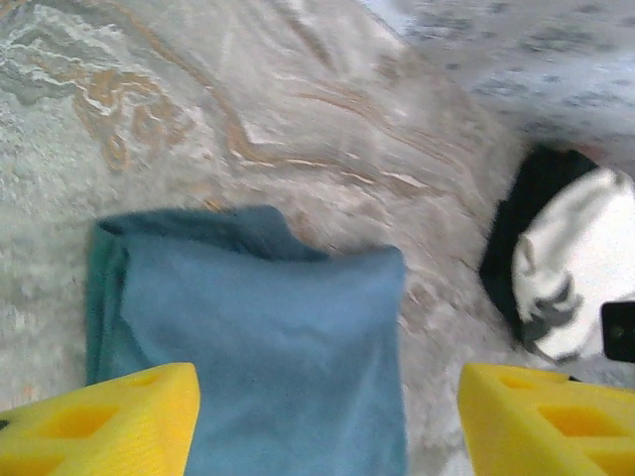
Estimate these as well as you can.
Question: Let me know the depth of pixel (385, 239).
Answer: 33.3 centimeters.

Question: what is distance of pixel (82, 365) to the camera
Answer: 18.5 centimeters.

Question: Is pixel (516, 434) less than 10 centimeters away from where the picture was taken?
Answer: Yes.

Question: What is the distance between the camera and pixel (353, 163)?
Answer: 29.6 centimeters.

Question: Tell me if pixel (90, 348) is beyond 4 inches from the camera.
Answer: Yes.

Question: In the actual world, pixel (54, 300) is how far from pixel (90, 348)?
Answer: 2.8 centimeters.

